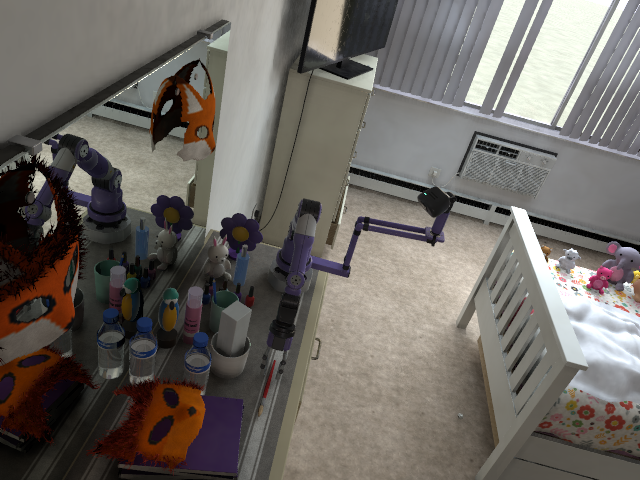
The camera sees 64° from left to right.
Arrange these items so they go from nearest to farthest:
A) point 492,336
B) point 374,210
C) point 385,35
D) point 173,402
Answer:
point 173,402 → point 492,336 → point 385,35 → point 374,210

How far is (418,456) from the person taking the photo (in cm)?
228.8

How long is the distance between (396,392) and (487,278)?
82.7 cm

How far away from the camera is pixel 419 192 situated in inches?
164.72

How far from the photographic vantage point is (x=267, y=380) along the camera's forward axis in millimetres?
1376

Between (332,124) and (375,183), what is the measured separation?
1406mm

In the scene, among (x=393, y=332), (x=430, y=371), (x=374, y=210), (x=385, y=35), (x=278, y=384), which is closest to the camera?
(x=278, y=384)

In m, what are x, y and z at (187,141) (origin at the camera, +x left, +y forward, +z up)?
(0.293, 1.140, 0.218)

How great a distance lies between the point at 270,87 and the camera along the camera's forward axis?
246.9cm

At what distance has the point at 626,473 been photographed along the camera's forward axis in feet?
6.74

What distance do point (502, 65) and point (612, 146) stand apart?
1.03 m

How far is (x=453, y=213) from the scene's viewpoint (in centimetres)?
428.7

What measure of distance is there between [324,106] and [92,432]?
6.845 ft

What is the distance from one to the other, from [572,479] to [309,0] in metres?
2.77

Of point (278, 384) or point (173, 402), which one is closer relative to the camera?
point (173, 402)

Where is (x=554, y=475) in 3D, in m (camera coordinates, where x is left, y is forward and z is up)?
(-0.970, 2.129, -0.974)

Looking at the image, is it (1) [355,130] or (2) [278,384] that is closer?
(2) [278,384]

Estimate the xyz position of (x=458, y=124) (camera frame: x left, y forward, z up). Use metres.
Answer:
(-1.052, 3.909, 0.877)

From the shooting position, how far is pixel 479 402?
2632 mm

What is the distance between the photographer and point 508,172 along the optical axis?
4.00 m

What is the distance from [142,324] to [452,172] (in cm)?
336.8

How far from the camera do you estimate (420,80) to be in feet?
12.13
